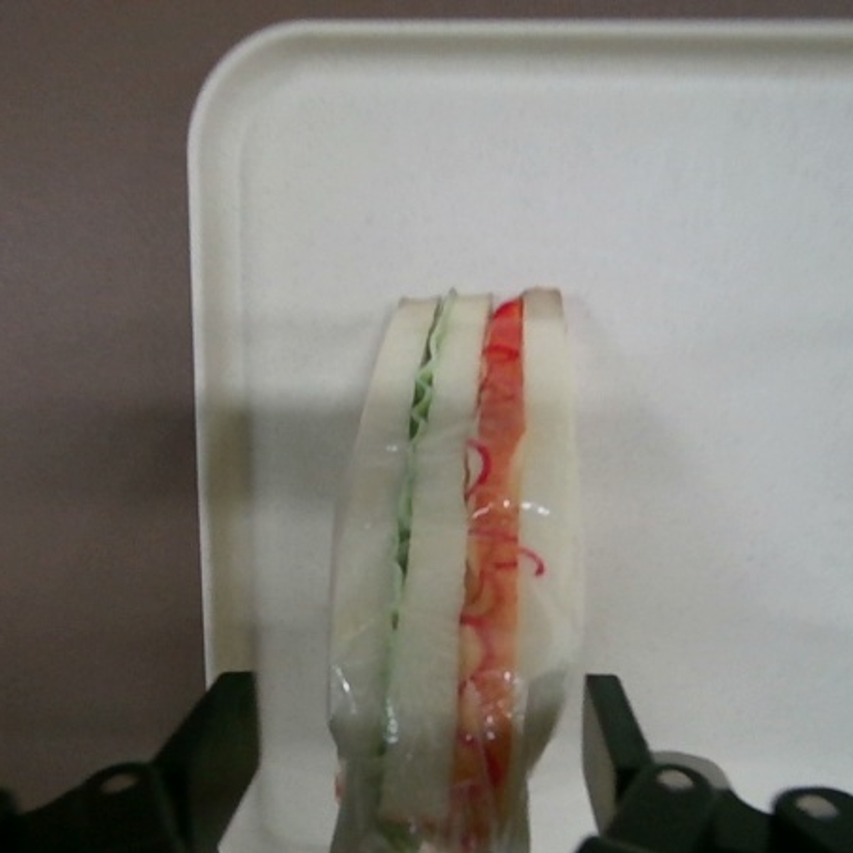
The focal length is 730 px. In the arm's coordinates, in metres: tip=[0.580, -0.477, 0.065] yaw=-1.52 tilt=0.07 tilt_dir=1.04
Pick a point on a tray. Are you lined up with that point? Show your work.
Tray: pixel (802, 231)
Going straight down, the gripper lands at: (424, 697)
Error right in the picture: about 0.101 m
Error up in the picture: about 0.110 m
Picture right, in the arm's axes = (cos(yaw), sin(yaw)) = (cos(-1.52), sin(-1.52)) = (0.051, -0.999)
Picture up, in the arm's axes = (-sin(yaw), cos(yaw)) = (0.999, 0.051)
Move = error right * picture right + error up * picture up = 0.101 * (0.051, -0.999) + 0.110 * (0.999, 0.051) = (0.115, -0.095) m
New position = tip + move = (0.580, -0.477) + (0.115, -0.095) = (0.695, -0.572) m
Distance to move = sqrt(0.115^2 + (-0.095)^2) = 0.149 m
Lined up (within 0.02 m)? 0.149 >= 0.02, so no
